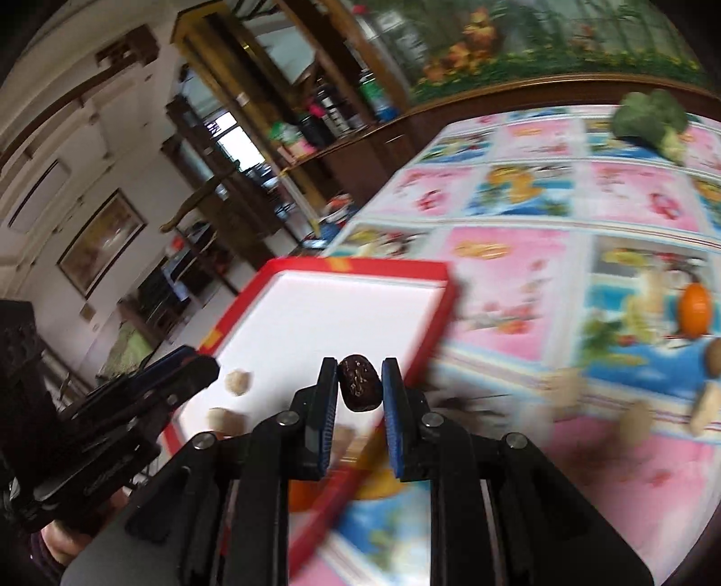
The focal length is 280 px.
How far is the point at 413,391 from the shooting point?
0.10m

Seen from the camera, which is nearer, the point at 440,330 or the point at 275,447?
the point at 275,447

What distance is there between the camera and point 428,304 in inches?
8.30

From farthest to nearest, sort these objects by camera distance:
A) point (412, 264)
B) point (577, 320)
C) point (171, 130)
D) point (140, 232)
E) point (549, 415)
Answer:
point (140, 232)
point (171, 130)
point (412, 264)
point (577, 320)
point (549, 415)

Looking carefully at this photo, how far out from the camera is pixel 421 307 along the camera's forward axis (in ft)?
0.70

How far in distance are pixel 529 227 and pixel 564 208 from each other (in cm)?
4.8

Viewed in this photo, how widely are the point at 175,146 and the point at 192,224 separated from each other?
1.46 meters

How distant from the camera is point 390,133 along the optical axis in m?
1.25

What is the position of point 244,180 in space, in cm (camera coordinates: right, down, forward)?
(-146.0, -152.7, 317.4)

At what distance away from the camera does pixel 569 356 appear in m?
0.12

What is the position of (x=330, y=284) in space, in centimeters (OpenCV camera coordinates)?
(-2.9, -1.4, 29.7)

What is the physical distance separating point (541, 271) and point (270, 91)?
2.25 metres

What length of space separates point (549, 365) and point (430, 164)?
0.38 m

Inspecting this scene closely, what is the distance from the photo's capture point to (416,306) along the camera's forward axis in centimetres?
21.6

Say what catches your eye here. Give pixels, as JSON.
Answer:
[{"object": "fruit-print counter", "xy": [640, 202]}, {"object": "orange", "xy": [696, 310]}]

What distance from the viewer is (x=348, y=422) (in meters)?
0.17

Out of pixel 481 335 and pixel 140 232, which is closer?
pixel 481 335

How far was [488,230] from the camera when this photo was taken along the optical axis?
0.779 feet
